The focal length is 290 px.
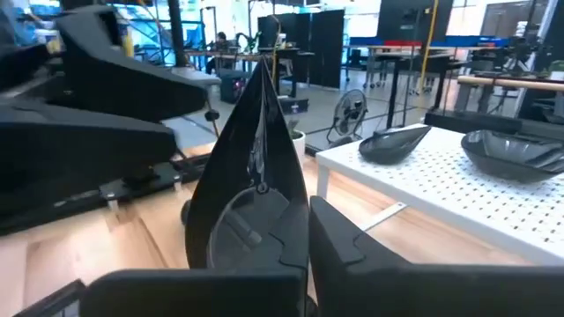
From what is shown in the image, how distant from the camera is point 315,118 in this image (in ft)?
13.10

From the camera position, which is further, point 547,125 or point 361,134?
point 361,134

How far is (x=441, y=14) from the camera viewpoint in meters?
2.63

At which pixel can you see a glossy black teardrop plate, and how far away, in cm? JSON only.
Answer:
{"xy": [251, 167], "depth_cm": 12.5}

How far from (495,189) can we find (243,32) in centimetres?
516.9

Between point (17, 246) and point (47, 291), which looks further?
point (17, 246)

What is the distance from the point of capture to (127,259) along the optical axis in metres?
0.35

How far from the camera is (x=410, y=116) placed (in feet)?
11.15

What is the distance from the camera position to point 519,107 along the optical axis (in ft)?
9.72

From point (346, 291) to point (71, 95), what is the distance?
0.544 feet

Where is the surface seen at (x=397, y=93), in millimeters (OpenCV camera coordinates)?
(1452, -828, 3510)

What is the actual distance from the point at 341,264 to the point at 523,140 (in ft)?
0.99

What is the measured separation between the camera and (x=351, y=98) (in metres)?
3.25

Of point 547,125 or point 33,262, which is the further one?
point 547,125

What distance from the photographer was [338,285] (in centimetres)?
6.8

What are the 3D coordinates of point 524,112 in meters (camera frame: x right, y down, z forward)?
(2.588, -0.513, 2.976)

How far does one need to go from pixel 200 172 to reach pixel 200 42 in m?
4.89

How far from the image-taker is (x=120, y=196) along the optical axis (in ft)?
1.50
